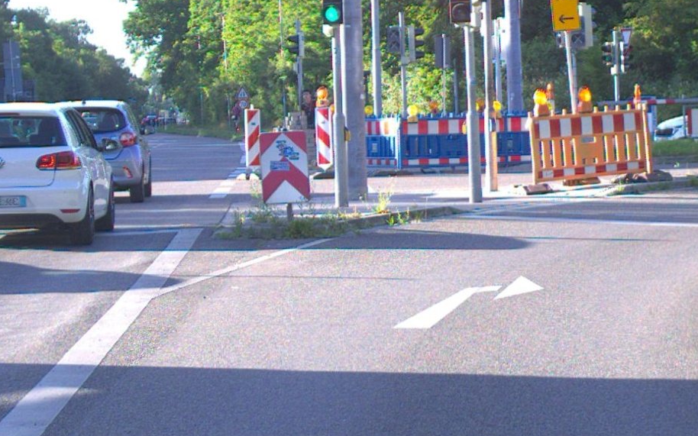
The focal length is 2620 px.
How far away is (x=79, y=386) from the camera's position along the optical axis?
47.0ft

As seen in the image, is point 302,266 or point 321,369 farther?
point 302,266

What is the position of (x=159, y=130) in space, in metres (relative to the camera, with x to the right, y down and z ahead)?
(-2.71, -1.25, 37.66)

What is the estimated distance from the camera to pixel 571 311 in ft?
61.8

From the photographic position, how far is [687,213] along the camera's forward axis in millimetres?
31315

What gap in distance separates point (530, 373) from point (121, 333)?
12.1ft

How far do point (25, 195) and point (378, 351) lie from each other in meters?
10.6

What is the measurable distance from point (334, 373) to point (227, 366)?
2.52 ft

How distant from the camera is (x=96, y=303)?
19.6 meters

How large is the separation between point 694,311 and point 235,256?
23.5ft

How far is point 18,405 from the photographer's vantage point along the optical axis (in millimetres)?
13406

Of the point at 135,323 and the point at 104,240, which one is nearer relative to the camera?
the point at 135,323

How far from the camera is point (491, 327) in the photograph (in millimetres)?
17782

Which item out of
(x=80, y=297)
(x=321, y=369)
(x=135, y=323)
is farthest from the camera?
(x=80, y=297)

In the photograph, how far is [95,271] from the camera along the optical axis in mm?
23187

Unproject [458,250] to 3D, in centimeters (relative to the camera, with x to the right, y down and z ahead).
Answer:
(106, 31, 2541)

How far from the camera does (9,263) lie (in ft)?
79.0

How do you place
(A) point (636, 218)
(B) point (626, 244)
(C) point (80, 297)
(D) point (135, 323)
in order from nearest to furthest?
(D) point (135, 323) < (C) point (80, 297) < (B) point (626, 244) < (A) point (636, 218)

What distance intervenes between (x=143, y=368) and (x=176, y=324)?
2.86 m

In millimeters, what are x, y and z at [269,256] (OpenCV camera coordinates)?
(-750, 362, 24933)

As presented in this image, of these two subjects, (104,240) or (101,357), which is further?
(104,240)

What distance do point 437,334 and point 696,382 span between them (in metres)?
3.20

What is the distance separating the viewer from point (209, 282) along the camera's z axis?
868 inches
